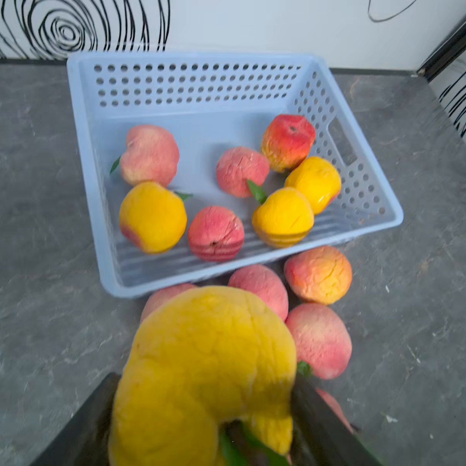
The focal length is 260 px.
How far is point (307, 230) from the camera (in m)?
0.30
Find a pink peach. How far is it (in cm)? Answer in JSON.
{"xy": [316, 326], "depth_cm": 25.6}
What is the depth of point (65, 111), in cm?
35.1
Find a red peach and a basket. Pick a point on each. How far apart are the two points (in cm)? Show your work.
Red peach: at (241, 166), depth ≈ 31.0 cm
Basket: at (215, 98), depth ≈ 38.4 cm
Difference across the image ≈ 11.5 cm
Depth difference = 38.4 - 31.0 = 7.4 cm
Total distance = √(difference across the image² + depth difference²) = √(11.5² + 7.4²) = 13.7 cm
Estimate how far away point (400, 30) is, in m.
0.52
